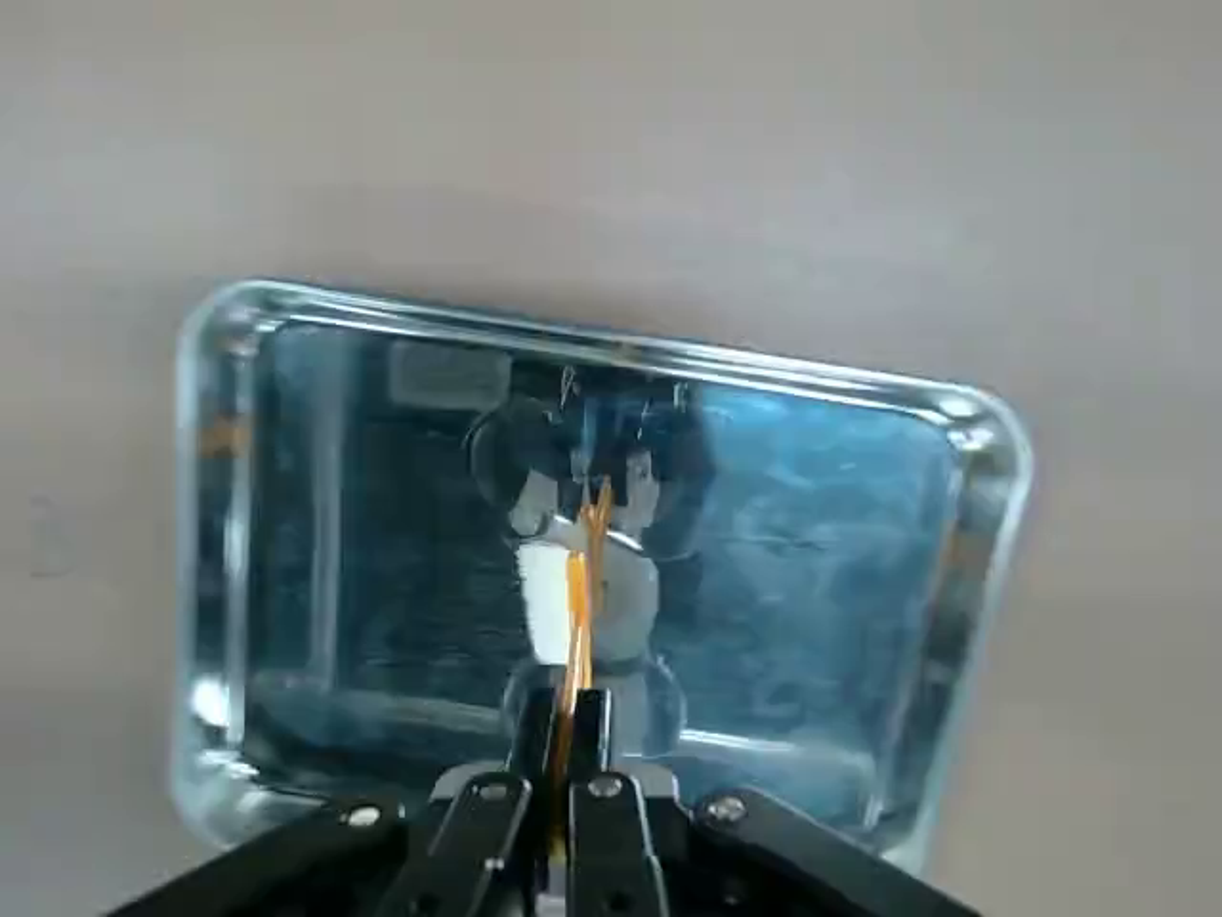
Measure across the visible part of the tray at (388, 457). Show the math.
True span ≈ 28.4 cm
Edge pixels: (179, 560), (998, 589)
Span in the image = √((998 - 179)² + (589 - 560)²) = 820 px
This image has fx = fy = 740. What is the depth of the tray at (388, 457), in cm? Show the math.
Depth = focal length × true span / span in the image = 740 × 28.4 / 820 = 25.6 cm
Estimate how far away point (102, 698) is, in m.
0.280
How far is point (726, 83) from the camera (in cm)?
22.9
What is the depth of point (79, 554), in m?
0.268
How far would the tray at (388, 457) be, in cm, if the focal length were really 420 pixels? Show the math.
Depth = focal length × true span / span in the image = 420 × 28.4 / 820 = 14.5 cm
